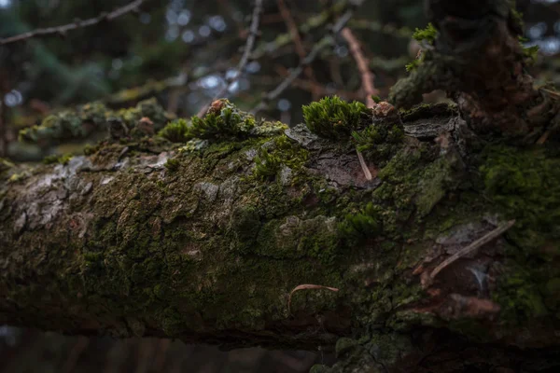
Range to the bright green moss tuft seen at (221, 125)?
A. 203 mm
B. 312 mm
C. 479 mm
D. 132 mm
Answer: B. 312 mm
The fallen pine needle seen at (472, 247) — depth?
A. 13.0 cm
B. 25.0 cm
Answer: B. 25.0 cm
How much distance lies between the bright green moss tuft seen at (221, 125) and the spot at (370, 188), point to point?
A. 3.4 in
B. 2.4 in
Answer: A. 3.4 in
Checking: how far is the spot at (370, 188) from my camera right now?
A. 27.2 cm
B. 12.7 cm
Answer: A. 27.2 cm
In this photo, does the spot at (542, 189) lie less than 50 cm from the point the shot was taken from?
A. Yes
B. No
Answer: A. Yes
